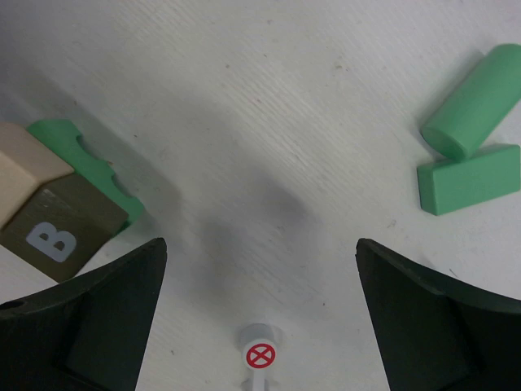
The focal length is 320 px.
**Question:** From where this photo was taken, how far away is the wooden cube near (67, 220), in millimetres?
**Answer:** Somewhere near 118 millimeters.

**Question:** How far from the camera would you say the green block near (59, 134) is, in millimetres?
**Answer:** It's about 139 millimeters away.

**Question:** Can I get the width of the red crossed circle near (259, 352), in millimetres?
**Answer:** 17 millimeters

